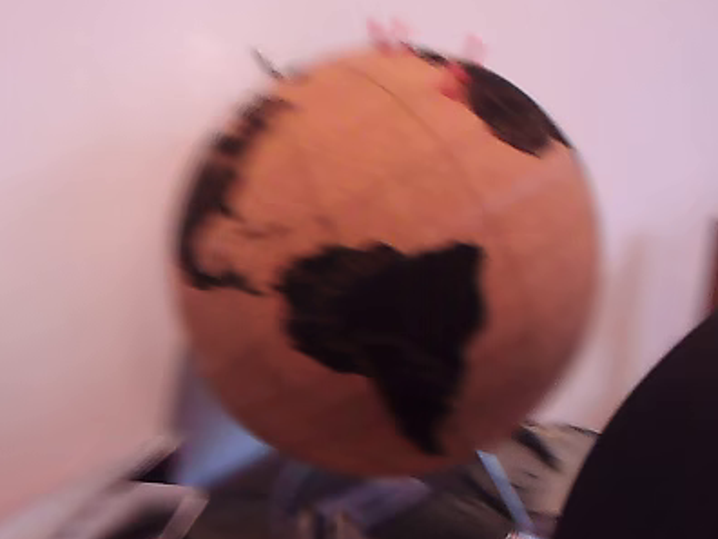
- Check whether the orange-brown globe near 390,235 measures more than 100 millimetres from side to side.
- Yes
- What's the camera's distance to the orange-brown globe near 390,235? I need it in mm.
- Looking through the camera, the orange-brown globe near 390,235 is about 375 millimetres away.
